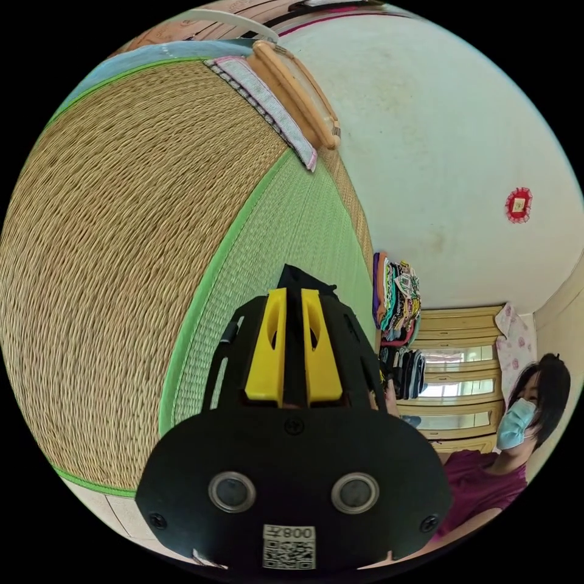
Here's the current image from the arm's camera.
Estimate the distance between the camera and pixel column 274, row 247. In centimeters, please.

33.2 cm

Estimate the distance between the camera and pixel column 174, row 412. In centimeters, please.

14.6 cm

Estimate the distance between the camera and pixel column 290, row 211. In centimeters, please.

38.3 cm

Estimate the distance between the camera and pixel column 218, row 294. In centimeters, please.

22.4 cm

Estimate the distance between the camera and pixel column 411, row 233. In centimeters, please.

121.8 cm

Estimate the distance between the camera and pixel column 442, row 363. In centimeters, please.

187.3 cm

Estimate the camera's range to pixel column 230, row 162. In centimeters, please.

23.4 cm

